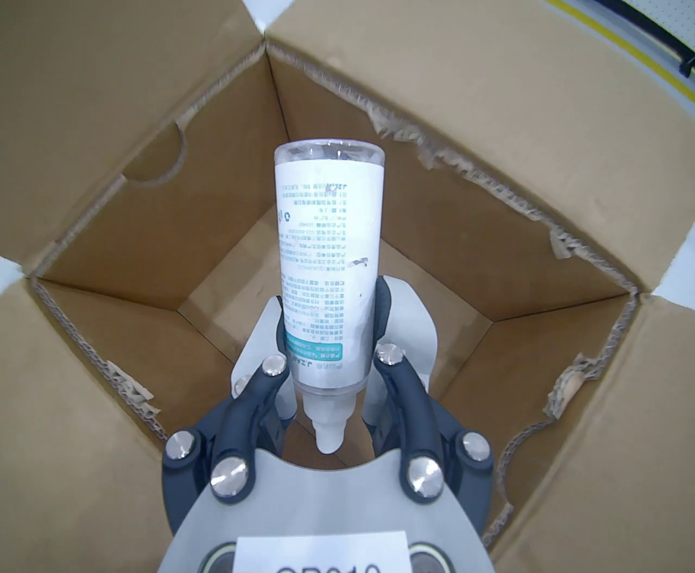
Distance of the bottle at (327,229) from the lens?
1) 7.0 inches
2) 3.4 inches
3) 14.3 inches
2
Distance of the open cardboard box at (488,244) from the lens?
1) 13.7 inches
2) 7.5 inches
2
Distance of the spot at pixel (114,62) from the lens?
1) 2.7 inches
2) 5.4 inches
2
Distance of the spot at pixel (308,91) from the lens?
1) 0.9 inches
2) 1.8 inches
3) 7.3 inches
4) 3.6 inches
3
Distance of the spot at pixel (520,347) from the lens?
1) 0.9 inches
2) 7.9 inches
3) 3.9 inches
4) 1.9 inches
2
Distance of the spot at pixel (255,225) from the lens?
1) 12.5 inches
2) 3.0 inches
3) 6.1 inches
1
